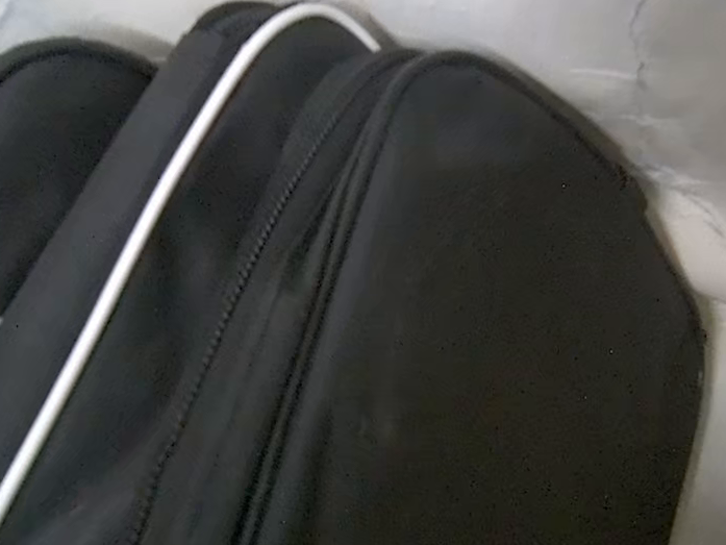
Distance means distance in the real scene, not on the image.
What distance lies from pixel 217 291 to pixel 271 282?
0.039ft

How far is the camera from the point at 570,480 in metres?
0.200

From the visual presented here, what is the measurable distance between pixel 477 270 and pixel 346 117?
0.048 metres

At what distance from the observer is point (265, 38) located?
0.177 metres

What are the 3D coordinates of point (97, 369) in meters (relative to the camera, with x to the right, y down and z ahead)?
(-0.053, 0.018, 0.142)

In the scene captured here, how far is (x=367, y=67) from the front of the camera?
18.3 centimetres

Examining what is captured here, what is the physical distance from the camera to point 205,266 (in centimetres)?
15.6

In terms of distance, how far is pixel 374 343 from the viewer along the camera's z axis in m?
0.156

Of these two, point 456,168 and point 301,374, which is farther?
point 456,168

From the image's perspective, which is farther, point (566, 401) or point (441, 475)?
point (566, 401)

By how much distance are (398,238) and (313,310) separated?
27 millimetres

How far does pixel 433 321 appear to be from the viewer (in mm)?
168

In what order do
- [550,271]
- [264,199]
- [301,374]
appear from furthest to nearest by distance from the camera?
[550,271]
[264,199]
[301,374]

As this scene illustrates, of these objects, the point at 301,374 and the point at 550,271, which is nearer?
the point at 301,374

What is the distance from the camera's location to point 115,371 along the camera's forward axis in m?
0.143

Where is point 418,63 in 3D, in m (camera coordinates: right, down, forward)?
(0.014, -0.048, 0.179)

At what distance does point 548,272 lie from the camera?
7.78 inches

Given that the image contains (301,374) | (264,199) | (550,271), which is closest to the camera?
(301,374)

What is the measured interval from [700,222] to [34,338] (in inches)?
7.83

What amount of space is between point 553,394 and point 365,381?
0.071 metres

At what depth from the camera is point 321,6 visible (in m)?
0.190

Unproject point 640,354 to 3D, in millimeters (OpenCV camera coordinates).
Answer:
(93, 26, 230)

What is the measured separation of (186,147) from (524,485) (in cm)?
11.8
